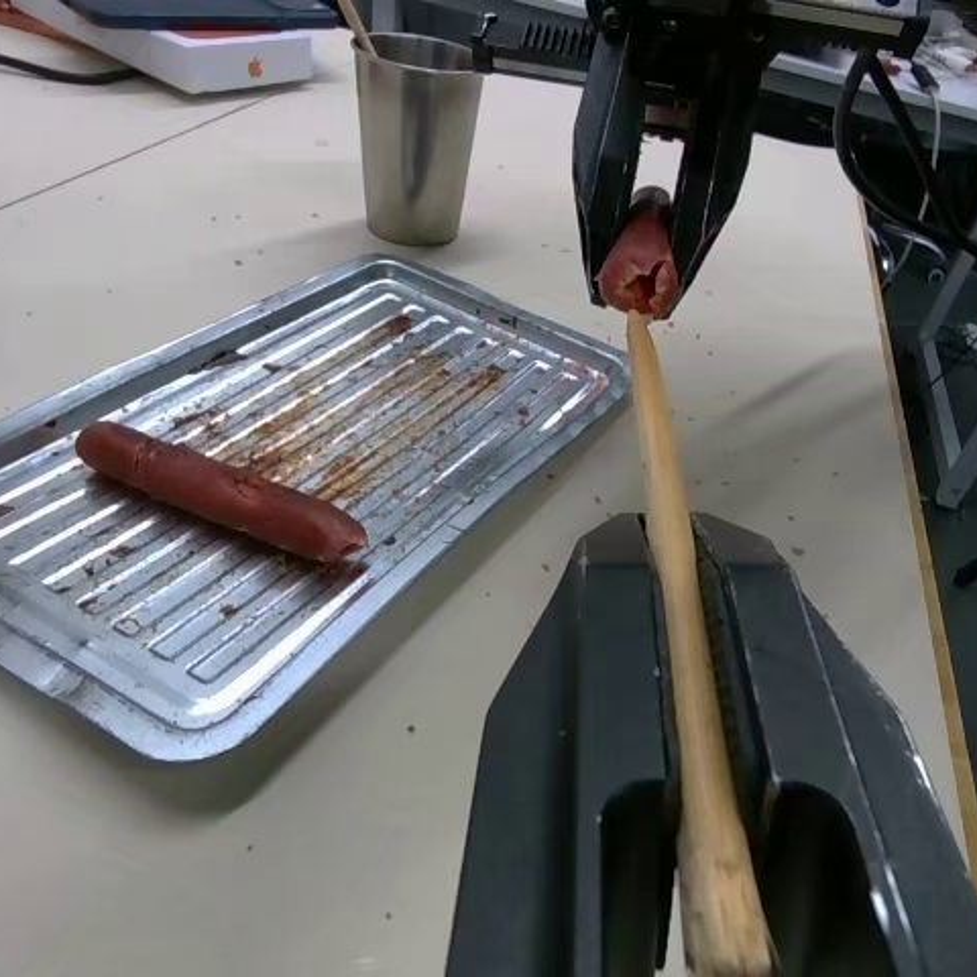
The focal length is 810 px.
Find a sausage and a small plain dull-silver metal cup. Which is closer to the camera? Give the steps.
Sausage: at (210, 489), depth ~ 22.7 cm
Small plain dull-silver metal cup: at (418, 92), depth ~ 37.2 cm
Comparison: 22.7 < 37.2
Closer to the camera: sausage
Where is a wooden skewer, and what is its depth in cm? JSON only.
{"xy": [725, 931], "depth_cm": 5.9}
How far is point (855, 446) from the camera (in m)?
0.327
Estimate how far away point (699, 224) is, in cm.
18.4
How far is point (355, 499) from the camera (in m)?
0.255
